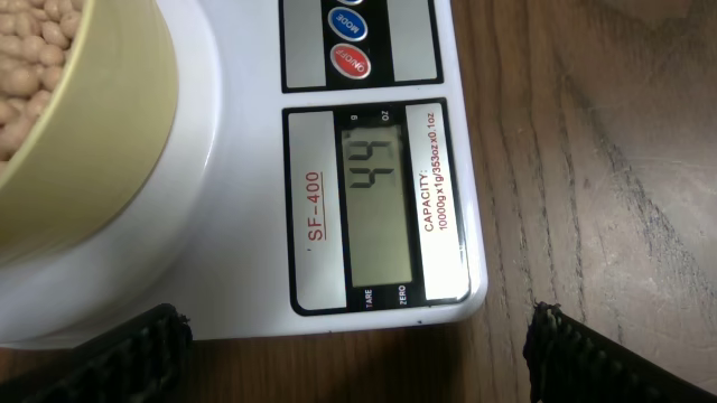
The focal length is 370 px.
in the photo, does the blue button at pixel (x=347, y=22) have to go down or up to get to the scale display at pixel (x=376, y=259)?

down

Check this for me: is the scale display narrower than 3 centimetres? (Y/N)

N

